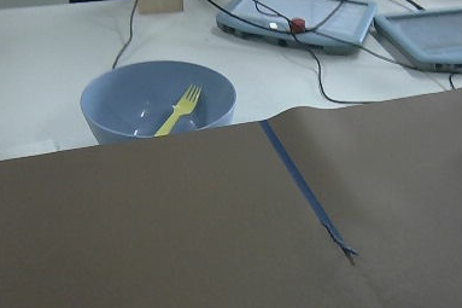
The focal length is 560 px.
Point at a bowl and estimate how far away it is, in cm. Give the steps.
Location: (132, 98)
Opposite edges: (82, 109), (231, 86)
Apparent size = sqrt((231 - 82)^2 + (109 - 86)^2) = 151 px
True size: about 19.7 cm
Depth = focal length * true size / apparent size = 560 * 19.7 / 151 = 73.1 cm
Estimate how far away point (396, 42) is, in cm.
111.8
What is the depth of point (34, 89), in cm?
88.4
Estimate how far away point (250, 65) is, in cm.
101.6
